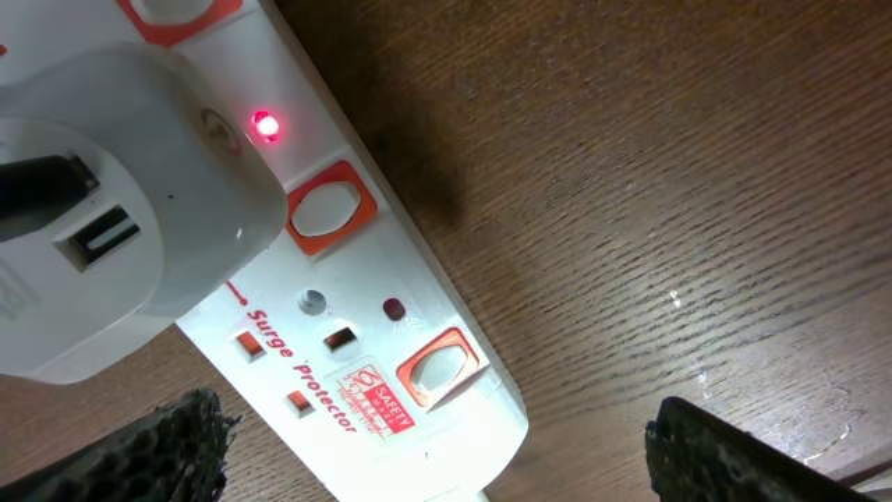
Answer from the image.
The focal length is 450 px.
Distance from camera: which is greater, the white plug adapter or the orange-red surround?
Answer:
I'd go with the orange-red surround.
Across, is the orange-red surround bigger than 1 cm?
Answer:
yes
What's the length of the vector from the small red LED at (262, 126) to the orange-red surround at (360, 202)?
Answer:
Around 2.8 cm.
